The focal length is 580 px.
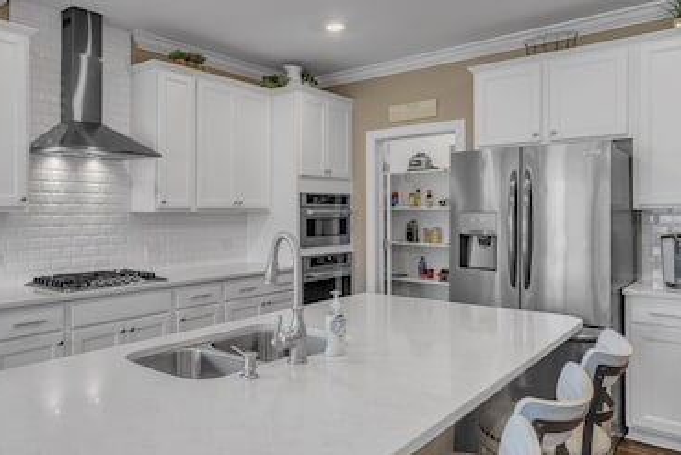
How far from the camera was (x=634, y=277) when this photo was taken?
4.28m

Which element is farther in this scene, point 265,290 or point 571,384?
point 265,290

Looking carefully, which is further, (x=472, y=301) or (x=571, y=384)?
(x=472, y=301)

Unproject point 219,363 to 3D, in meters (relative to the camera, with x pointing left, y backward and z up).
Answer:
(0.44, -2.05, -0.49)

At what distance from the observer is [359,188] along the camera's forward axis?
5.73 meters

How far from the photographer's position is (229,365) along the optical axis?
6.64 ft

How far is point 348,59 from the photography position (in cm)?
532

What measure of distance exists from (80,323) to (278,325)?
1.78 metres

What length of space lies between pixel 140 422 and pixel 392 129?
4473mm

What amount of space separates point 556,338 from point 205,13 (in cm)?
303

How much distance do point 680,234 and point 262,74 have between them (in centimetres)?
355

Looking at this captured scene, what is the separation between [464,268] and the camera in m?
4.33

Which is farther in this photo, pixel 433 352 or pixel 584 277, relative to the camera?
pixel 584 277

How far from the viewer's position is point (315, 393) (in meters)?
1.63

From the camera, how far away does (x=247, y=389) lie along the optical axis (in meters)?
1.62

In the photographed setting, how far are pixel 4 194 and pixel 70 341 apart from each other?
0.94 meters

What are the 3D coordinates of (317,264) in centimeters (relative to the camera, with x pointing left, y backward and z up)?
(23, -521, -33)

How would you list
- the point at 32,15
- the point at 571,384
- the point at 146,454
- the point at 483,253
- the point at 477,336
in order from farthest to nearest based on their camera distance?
the point at 483,253 → the point at 32,15 → the point at 477,336 → the point at 571,384 → the point at 146,454

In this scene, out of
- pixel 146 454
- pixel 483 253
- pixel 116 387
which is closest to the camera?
pixel 146 454

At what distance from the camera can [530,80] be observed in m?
4.38

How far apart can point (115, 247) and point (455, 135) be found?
2974 mm

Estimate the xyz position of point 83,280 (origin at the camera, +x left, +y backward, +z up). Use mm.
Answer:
(1618, -3473, -338)

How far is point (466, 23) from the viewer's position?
14.6ft
